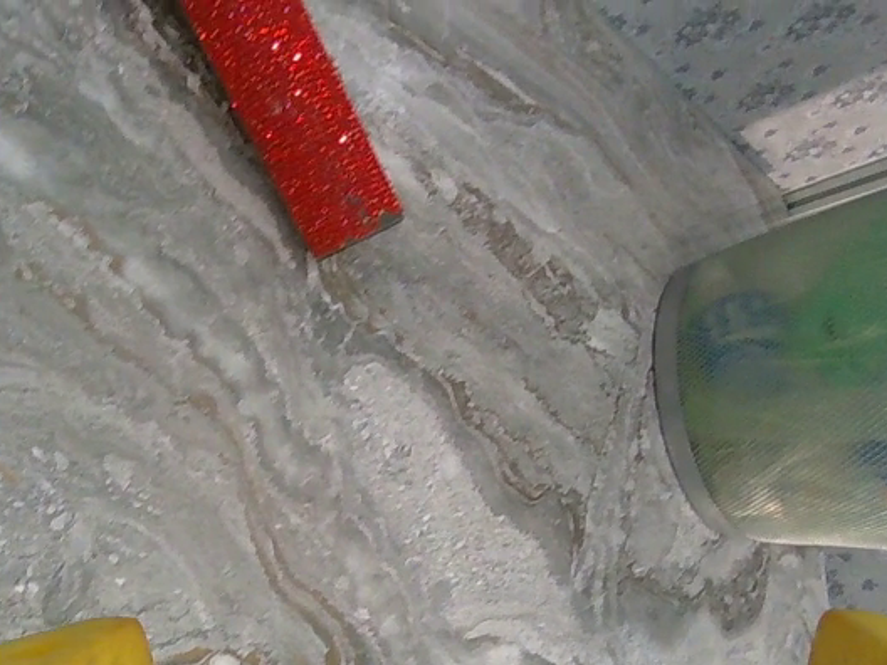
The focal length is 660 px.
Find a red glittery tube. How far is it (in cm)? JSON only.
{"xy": [262, 46], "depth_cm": 21.8}
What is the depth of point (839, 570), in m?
0.673
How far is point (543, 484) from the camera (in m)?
0.336
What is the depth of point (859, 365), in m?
0.350
